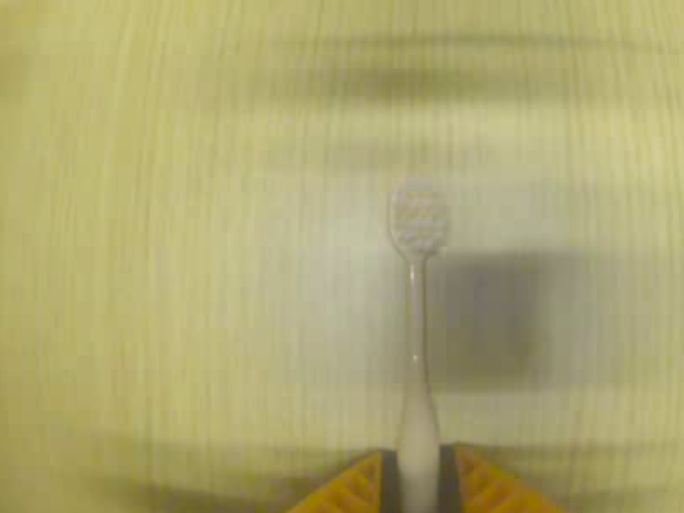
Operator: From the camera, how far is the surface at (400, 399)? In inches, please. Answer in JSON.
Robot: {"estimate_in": 5.9}
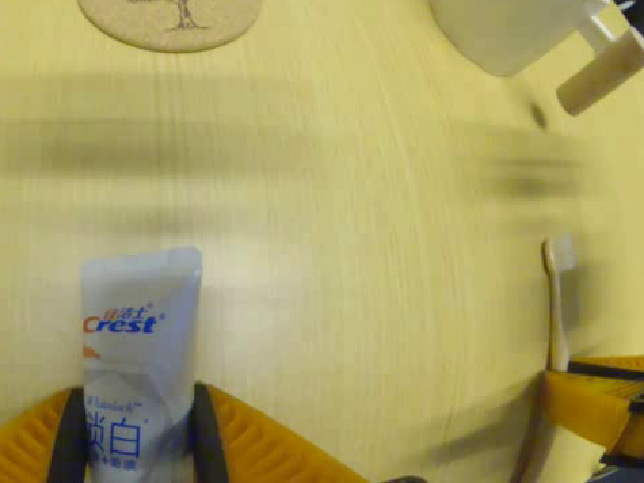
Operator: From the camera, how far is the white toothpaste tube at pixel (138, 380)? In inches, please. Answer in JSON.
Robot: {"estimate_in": 4.6}
